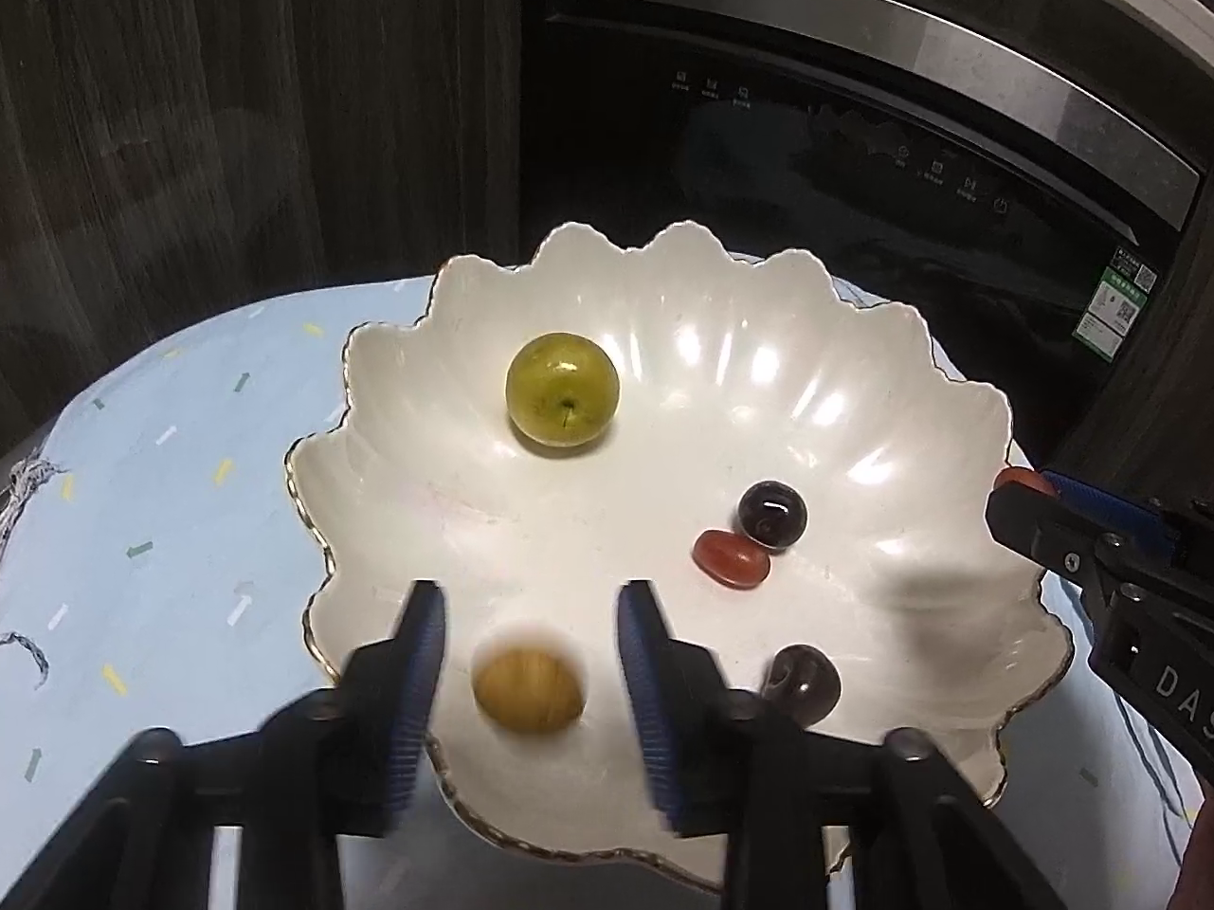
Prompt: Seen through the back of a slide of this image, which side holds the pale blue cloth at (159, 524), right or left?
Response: right

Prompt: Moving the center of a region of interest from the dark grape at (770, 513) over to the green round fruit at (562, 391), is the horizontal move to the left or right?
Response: left

